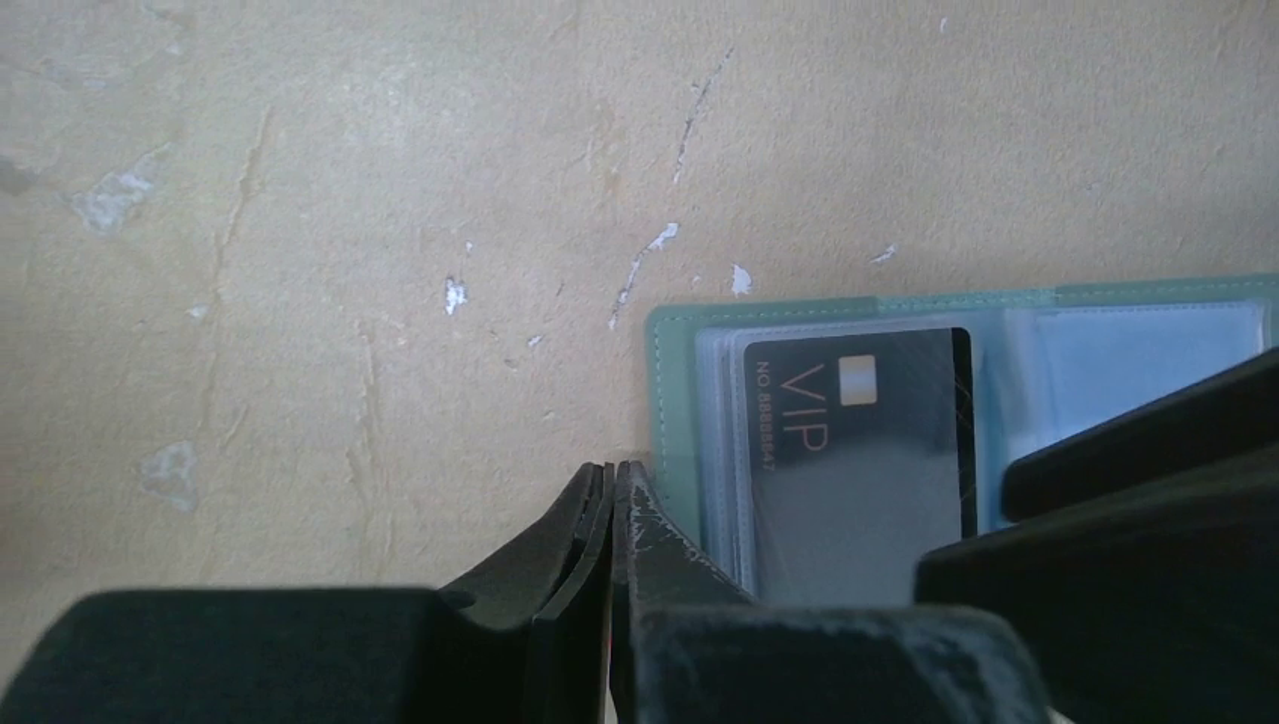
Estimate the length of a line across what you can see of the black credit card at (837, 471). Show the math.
Physical span ≈ 5.2 cm
Opposite edges: (751, 477), (973, 462)
Span in pixels = √((973 − 751)² + (477 − 462)²) = 223 px
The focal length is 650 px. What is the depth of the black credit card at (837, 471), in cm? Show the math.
Depth = focal length × physical span ÷ span in pixels = 650 × 5.2 ÷ 223 = 15.2 cm
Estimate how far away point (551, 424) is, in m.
0.16
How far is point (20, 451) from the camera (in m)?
0.16
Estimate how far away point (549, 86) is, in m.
0.16
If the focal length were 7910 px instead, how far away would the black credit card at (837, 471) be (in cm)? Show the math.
Depth = focal length × physical span ÷ span in pixels = 7910 × 5.2 ÷ 223 = 184.4 cm
